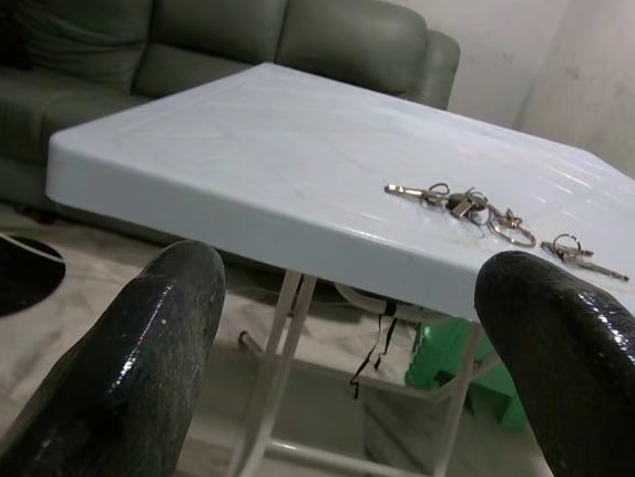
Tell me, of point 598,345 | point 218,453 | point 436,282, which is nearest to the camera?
point 598,345

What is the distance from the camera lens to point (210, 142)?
1.347ft

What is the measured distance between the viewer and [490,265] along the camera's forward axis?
0.10m

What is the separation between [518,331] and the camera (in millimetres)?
88

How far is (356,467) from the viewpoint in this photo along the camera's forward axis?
2.981 feet

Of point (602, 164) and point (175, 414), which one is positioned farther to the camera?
point (602, 164)

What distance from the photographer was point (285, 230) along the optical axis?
0.32m

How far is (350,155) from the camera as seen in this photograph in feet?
1.61

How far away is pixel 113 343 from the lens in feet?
0.20

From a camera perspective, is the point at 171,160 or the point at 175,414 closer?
the point at 175,414

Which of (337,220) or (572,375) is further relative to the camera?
(337,220)

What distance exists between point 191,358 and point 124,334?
18mm

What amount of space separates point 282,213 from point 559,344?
0.849 ft

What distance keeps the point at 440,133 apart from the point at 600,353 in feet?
2.37

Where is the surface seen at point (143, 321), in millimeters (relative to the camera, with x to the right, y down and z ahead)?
(-25, 12, 66)

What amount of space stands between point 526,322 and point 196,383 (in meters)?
0.06

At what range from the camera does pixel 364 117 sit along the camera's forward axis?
709 mm

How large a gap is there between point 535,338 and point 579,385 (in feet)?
0.04

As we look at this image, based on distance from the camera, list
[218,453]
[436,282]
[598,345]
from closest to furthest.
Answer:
[598,345]
[436,282]
[218,453]

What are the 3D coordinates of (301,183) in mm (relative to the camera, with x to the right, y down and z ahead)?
(-13, -46, 380)

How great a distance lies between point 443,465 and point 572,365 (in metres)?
0.89

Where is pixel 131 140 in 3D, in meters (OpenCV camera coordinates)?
(-0.149, -0.079, 0.362)

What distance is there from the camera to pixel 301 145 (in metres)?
0.48
